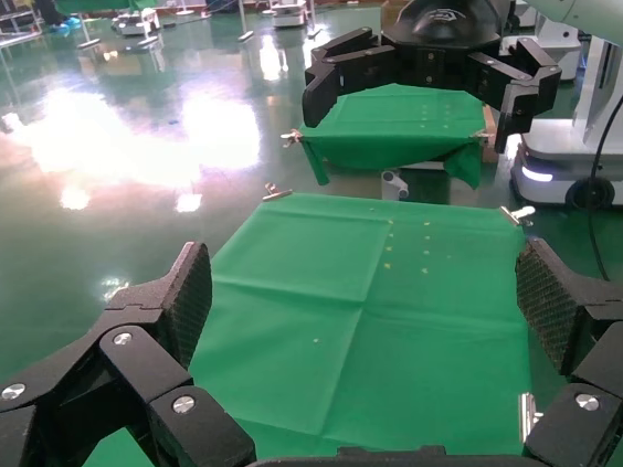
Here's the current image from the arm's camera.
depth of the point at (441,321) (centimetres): 77.0
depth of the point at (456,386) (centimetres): 66.4
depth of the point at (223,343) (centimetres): 73.8
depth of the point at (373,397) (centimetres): 65.2
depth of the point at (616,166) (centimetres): 143.6
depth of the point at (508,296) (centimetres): 81.7
